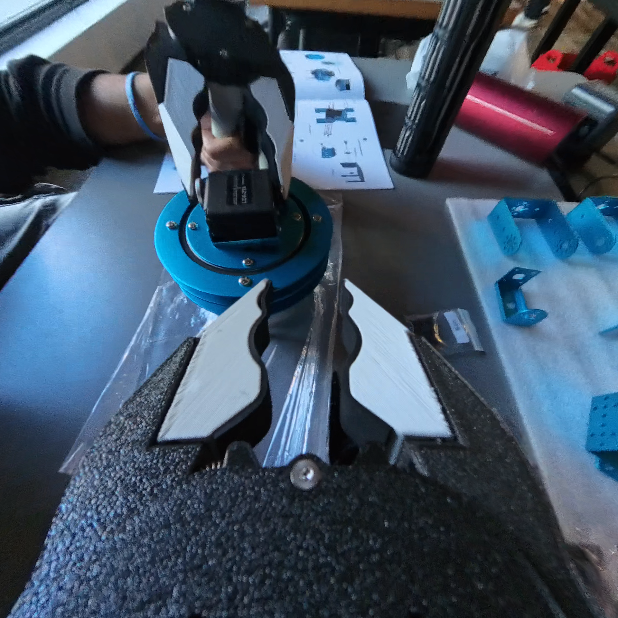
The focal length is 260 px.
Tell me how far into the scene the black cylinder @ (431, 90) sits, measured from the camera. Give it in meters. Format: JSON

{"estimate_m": 0.260}

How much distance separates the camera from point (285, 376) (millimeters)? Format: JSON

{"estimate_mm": 204}

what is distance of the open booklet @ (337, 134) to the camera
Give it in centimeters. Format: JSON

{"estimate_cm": 36.7}

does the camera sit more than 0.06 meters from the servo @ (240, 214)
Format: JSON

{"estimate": true}

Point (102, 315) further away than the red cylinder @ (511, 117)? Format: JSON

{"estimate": false}

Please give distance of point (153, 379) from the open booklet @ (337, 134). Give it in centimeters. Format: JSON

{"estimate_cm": 40.5}

